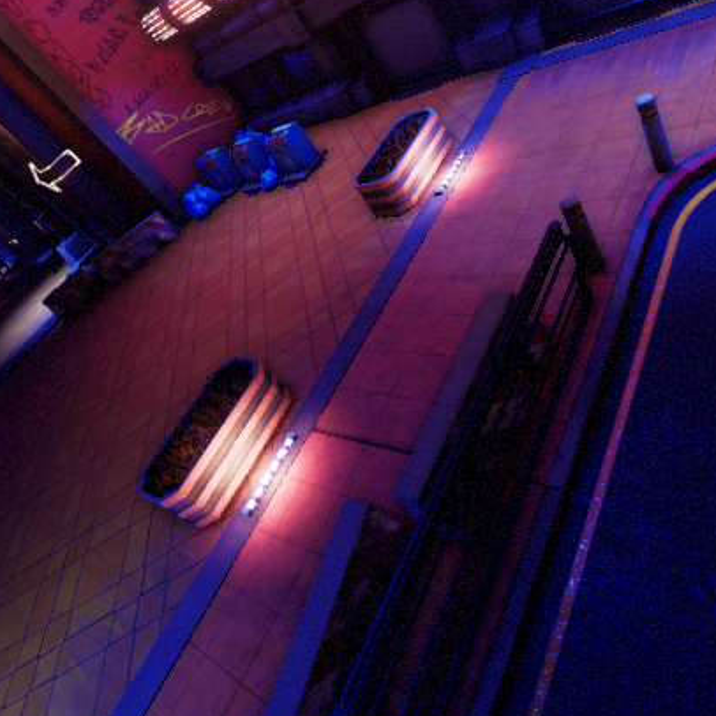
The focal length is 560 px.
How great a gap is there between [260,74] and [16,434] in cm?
1189

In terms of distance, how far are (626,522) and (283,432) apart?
4740 millimetres

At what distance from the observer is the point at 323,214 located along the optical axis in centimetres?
1219

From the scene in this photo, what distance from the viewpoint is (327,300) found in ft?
32.3

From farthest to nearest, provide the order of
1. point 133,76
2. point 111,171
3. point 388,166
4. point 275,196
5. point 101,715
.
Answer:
point 111,171
point 133,76
point 275,196
point 388,166
point 101,715

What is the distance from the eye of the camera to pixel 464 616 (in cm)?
517

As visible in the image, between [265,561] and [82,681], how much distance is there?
280cm

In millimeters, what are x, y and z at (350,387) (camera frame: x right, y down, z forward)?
(-91, 375, 8034)

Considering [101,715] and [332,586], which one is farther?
[101,715]

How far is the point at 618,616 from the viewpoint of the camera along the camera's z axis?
15.2ft

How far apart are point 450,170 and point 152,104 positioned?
1057 cm

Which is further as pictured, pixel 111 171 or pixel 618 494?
pixel 111 171

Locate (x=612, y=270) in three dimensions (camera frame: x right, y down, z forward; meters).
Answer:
(3.09, -1.07, 6.58)

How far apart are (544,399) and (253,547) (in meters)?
3.93

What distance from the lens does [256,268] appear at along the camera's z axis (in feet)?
40.4

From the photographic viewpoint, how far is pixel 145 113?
1615 cm

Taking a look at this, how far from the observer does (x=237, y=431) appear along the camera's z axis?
7.86m

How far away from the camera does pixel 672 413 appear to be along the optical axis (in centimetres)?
534

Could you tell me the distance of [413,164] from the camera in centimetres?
1000

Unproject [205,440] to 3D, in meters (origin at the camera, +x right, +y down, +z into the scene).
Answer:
(-2.01, 1.05, 7.76)

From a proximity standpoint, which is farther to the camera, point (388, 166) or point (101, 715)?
point (388, 166)

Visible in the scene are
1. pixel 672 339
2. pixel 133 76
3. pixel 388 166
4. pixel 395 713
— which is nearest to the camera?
pixel 395 713

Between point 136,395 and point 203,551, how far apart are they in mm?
4964
